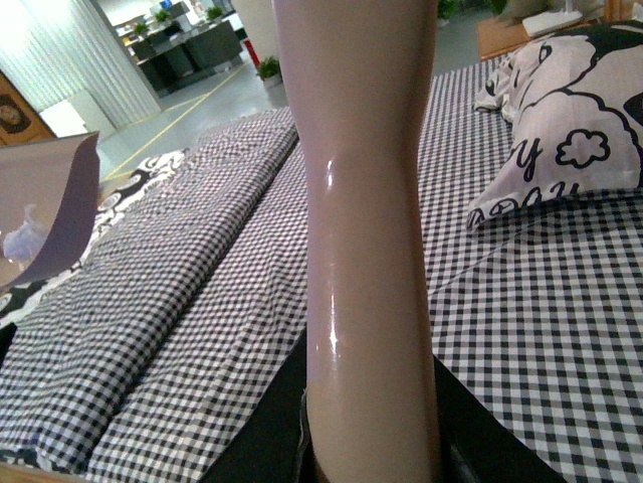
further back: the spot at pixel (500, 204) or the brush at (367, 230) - The spot at pixel (500, 204).
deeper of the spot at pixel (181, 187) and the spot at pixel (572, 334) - The spot at pixel (181, 187).
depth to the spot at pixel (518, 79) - 85.2 cm.
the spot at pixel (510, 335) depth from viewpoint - 55.8 cm.
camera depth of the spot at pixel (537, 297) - 58.7 cm.
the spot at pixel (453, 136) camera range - 105.2 cm.
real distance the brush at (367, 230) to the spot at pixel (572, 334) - 56.8 cm.
